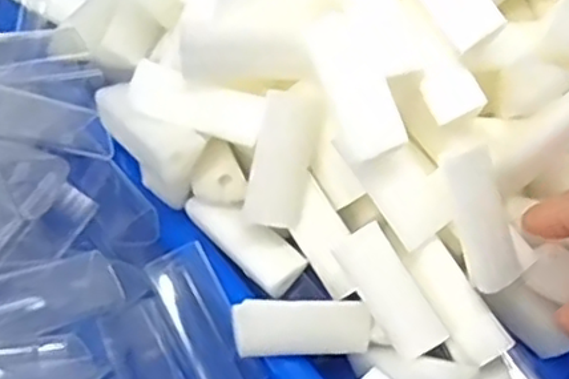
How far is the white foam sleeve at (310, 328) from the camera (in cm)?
26.0
